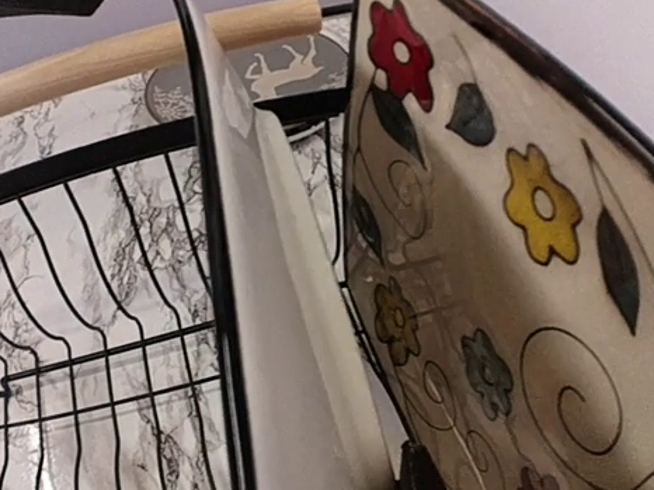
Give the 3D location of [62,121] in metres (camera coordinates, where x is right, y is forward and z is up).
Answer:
(-0.304, 0.486, 0.138)

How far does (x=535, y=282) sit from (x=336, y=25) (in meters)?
0.556

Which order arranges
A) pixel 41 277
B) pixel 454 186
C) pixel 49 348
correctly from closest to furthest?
pixel 454 186 → pixel 49 348 → pixel 41 277

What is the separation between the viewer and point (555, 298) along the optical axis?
118mm

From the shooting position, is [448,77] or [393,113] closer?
[448,77]

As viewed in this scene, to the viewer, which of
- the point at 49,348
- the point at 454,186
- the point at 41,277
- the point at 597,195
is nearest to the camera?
the point at 597,195

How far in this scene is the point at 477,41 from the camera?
114 mm

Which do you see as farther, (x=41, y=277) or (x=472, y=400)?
(x=41, y=277)

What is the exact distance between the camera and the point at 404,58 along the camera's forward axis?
15.7 cm

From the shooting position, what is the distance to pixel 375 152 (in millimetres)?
205

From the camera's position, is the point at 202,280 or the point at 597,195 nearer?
the point at 597,195

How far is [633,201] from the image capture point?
0.079m

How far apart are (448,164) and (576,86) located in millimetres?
69

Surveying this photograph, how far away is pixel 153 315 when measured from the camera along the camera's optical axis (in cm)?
32.9

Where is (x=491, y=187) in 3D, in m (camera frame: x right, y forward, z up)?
(0.048, 0.134, 0.017)

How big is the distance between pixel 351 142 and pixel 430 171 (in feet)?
0.196

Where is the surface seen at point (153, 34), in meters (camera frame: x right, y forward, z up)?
(-0.073, 0.180, 0.087)

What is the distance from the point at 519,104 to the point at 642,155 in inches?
1.56

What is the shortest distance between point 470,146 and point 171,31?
13.0cm

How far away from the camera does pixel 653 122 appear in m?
0.328

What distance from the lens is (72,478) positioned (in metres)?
0.252

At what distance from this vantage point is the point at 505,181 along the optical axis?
126 millimetres

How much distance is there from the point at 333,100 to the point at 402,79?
68 mm
